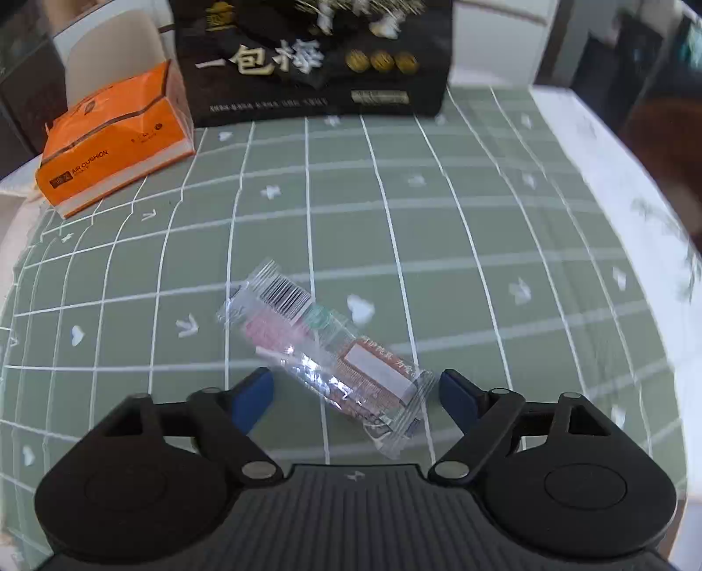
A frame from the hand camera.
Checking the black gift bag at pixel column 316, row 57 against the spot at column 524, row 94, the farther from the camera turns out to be the spot at column 524, row 94.
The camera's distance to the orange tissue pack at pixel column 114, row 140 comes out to 18.5 centimeters.
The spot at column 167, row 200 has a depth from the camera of 21.5 centimeters.
